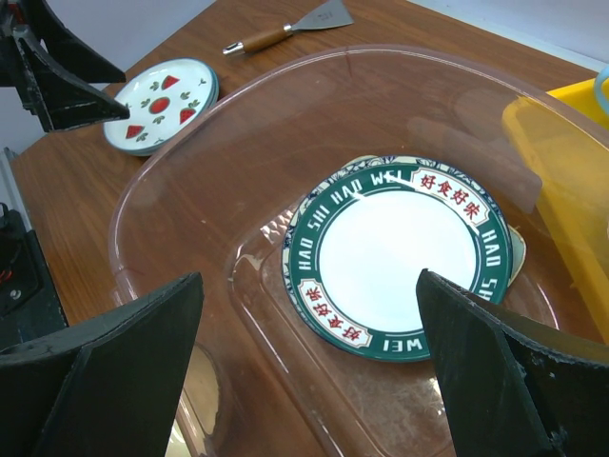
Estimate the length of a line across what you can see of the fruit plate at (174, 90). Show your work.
Real size: about 20.7 cm
Edges: (109, 142), (206, 65)
Size in the image = sqrt((206 - 109)^2 + (142 - 65)^2) = 124 px
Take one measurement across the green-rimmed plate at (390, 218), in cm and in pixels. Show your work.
Real size: about 21.0 cm
Edges: (306, 322), (481, 187)
Size in the image = sqrt((481 - 306)^2 + (322 - 187)^2) = 221 px
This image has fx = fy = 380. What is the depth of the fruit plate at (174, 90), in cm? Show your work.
Distance from the camera = focal length * real size / size in the image = 380 * 20.7 / 124 = 63.4 cm
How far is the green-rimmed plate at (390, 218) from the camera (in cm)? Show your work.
Distance from the camera = focal length * real size / size in the image = 380 * 21.0 / 221 = 36.1 cm
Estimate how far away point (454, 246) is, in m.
0.349
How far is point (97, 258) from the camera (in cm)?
53.9
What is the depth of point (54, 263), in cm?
56.1
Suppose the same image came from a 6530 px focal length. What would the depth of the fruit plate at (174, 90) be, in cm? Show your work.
Distance from the camera = focal length * real size / size in the image = 6530 * 20.7 / 124 = 1090.1 cm
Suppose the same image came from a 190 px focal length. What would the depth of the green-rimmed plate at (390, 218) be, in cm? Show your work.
Distance from the camera = focal length * real size / size in the image = 190 * 21.0 / 221 = 18.1 cm
